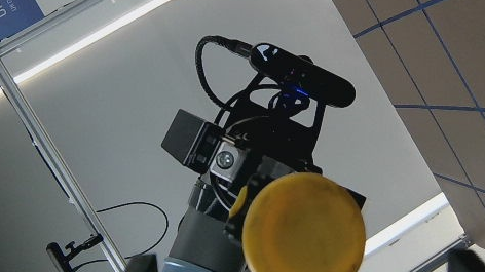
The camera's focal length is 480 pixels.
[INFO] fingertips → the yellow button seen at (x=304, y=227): 17 millimeters
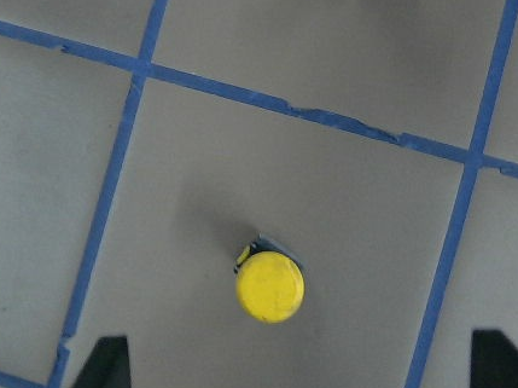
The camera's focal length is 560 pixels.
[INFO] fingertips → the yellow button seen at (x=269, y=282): 150 millimeters
